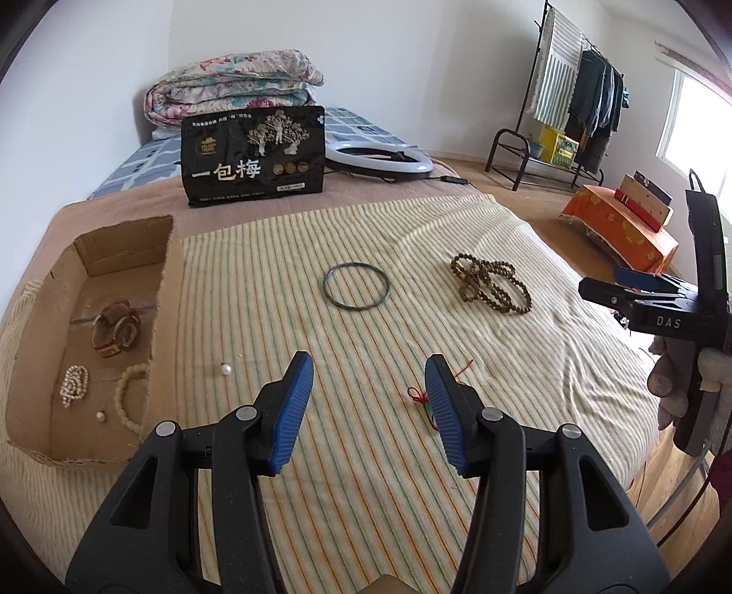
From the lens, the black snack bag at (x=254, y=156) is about 15.0 inches away.
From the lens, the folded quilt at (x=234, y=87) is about 31.5 inches away.
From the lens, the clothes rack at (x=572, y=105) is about 54.8 inches away.
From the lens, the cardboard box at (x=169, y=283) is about 8.1 inches away.
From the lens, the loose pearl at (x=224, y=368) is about 7.9 inches away.
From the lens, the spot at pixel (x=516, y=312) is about 11.8 inches away.
